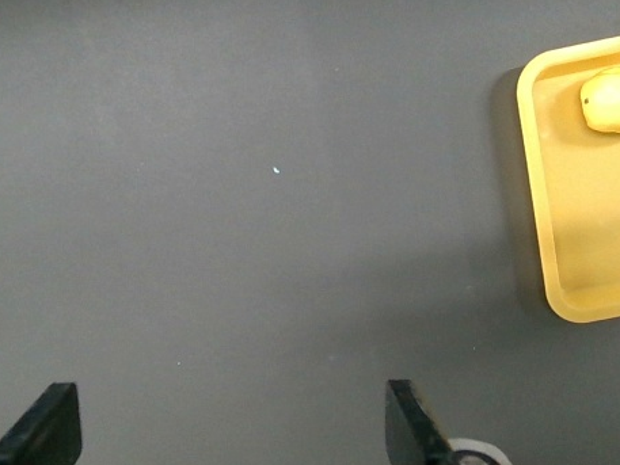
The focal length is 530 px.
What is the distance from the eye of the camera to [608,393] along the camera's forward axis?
58.1cm

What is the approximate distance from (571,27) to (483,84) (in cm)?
9.9

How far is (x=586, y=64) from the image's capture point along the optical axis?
512 millimetres

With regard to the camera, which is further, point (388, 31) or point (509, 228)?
point (509, 228)

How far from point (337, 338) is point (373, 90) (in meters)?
0.255

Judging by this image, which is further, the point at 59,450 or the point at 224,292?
the point at 224,292

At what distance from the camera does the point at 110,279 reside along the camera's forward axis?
20.97 inches

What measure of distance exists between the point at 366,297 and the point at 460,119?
0.201m

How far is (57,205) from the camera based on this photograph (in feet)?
1.700

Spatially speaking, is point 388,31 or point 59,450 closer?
point 59,450

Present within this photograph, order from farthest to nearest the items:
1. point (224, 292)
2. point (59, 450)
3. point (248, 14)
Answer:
point (224, 292) → point (248, 14) → point (59, 450)

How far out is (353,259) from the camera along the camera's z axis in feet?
1.785

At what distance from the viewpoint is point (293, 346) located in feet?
1.819

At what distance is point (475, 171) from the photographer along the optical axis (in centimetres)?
53.8

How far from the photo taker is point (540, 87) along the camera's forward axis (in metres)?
0.524

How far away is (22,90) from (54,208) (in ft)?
0.401

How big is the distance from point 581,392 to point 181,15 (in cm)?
56.5

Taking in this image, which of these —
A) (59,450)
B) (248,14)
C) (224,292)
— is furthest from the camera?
(224,292)

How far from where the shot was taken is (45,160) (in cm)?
51.1

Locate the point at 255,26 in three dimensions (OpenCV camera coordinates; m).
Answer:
(-0.053, -0.202, 0.505)

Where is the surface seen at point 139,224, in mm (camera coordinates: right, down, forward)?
(-175, -8, 526)

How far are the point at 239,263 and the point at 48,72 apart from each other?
27.1 cm

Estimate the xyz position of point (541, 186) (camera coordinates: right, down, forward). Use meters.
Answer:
(0.219, -0.044, 0.514)
